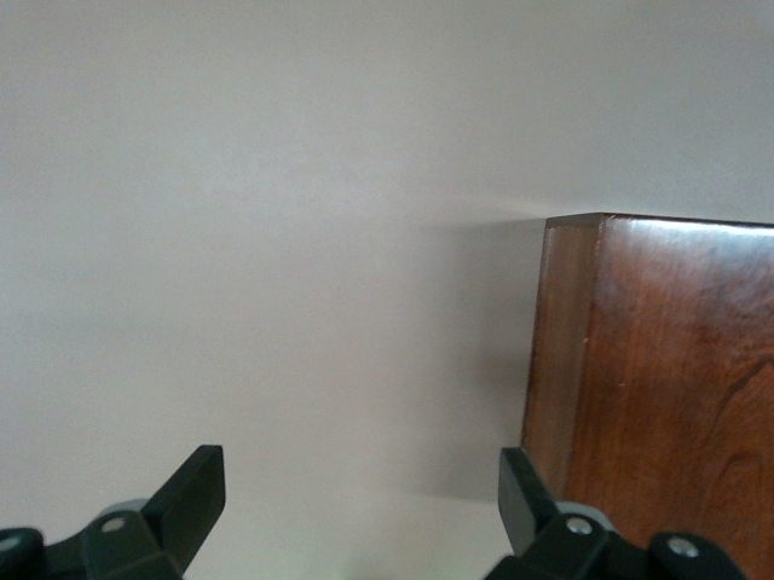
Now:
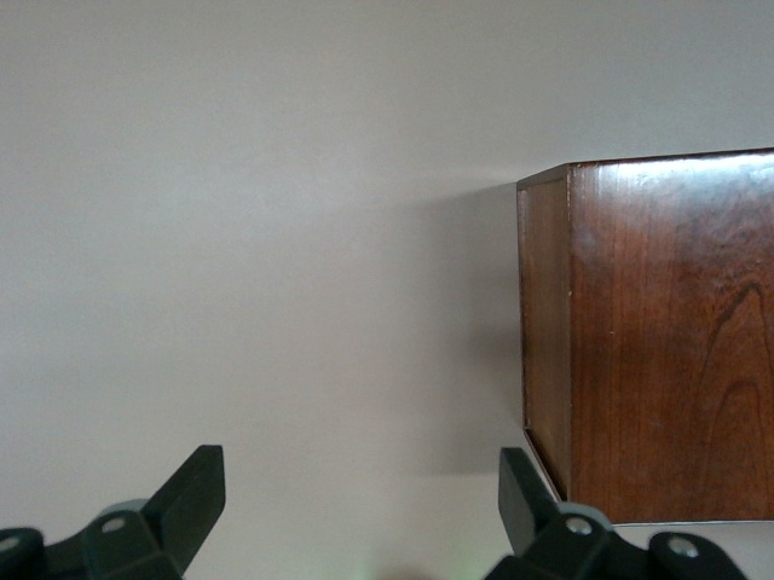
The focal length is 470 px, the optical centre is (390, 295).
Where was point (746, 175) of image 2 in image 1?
out of view
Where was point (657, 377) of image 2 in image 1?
[660, 435]
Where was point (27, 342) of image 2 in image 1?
[47, 303]
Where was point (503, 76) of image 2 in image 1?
[548, 113]
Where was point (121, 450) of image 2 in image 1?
[121, 421]
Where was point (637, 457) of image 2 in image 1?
[629, 511]
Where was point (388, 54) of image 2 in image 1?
[439, 76]
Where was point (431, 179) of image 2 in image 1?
[462, 203]
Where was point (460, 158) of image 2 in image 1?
[494, 187]
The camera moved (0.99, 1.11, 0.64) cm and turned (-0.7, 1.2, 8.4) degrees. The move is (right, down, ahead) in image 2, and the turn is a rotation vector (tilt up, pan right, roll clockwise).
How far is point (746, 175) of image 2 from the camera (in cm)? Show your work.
In image 1: out of view, so can't triangulate
Depth by eye ≈ 39.2 cm
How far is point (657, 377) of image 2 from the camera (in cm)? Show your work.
In image 1: (660, 435)
Lens distortion: small
Without the rotation = (660, 435) rotated by (0.7, -1.2, -8.4) degrees = (663, 388)
Disparity in y = 388 - 377 = 11 px
Pixels from centre = 388 - 295 = 93 px
Depth = (focal length × move down - pixels from centre × move ahead) / disparity = (470 × 1.11 - 93 × 0.64) / 11 = (521.7 - 59.52) / 11 = 462.18 / 11 = 42.0 cm
